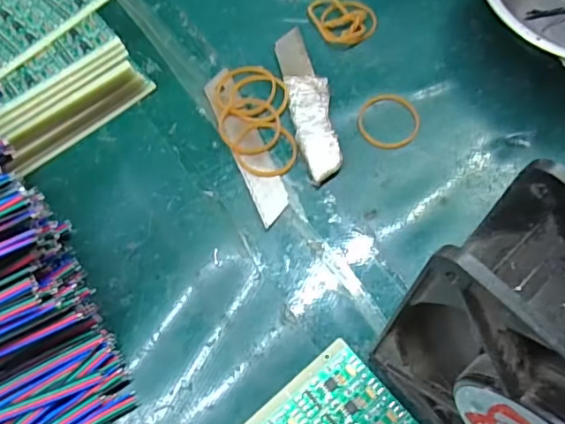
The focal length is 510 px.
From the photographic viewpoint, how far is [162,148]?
0.272 m

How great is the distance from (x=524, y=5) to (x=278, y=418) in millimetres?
266

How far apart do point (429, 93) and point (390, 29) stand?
5.0cm

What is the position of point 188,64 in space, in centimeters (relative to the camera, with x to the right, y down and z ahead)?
(-5.4, -8.5, 29.7)

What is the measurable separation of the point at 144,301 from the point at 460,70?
8.27 inches

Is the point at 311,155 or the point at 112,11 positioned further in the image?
the point at 112,11

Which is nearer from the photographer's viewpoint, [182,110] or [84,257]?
[84,257]

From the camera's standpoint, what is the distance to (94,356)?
0.218 metres

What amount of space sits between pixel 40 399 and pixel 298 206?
0.467 ft

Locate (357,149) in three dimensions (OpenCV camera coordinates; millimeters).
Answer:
(39, -32, 267)

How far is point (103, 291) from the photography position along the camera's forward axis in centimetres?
24.1

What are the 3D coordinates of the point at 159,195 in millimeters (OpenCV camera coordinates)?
(-63, -8, 261)

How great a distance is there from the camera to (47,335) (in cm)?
20.9

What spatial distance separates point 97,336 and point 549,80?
0.868ft

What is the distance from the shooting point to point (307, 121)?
27.0 cm

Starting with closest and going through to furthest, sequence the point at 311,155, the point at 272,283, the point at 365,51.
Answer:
the point at 272,283, the point at 311,155, the point at 365,51

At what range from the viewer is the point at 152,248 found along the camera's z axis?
0.818 feet

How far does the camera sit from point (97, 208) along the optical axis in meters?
0.260

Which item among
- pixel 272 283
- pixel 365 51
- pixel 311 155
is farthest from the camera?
pixel 365 51

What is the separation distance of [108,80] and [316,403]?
0.192 metres

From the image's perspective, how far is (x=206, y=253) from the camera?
245 millimetres

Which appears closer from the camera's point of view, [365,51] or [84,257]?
[84,257]

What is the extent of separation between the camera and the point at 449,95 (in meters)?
0.280
